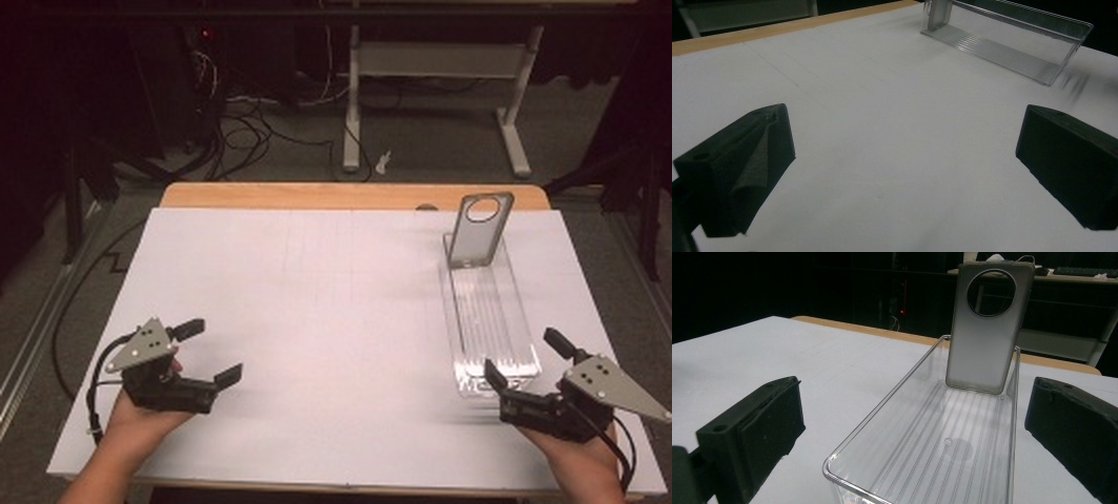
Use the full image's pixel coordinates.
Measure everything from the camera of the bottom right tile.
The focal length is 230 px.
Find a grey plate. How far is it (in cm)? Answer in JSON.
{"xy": [988, 325], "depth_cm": 28.4}
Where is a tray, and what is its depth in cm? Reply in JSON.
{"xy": [946, 436], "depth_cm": 25.3}
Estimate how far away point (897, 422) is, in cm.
23.6
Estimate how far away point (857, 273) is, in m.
1.330
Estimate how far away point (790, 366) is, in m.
0.395
